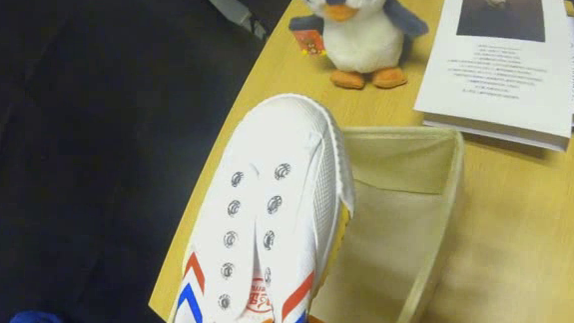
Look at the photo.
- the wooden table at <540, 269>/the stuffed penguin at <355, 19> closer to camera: the wooden table
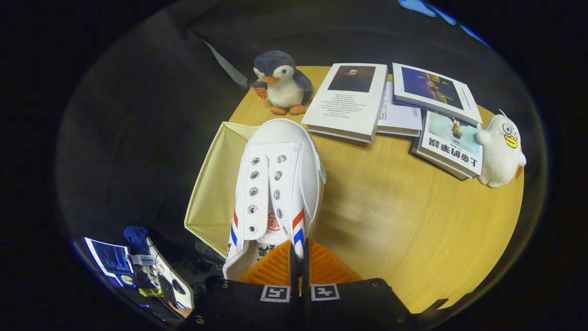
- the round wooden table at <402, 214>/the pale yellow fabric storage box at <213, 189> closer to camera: the round wooden table
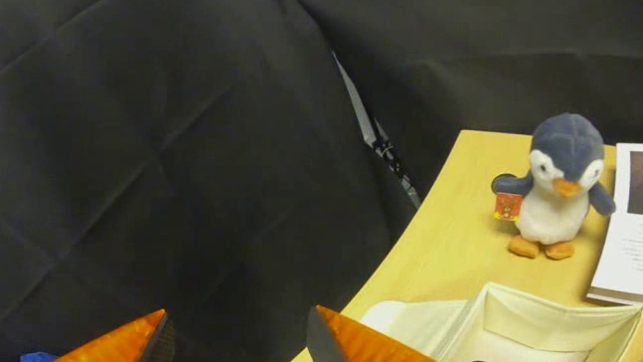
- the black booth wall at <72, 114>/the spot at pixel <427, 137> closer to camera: the black booth wall at <72, 114>
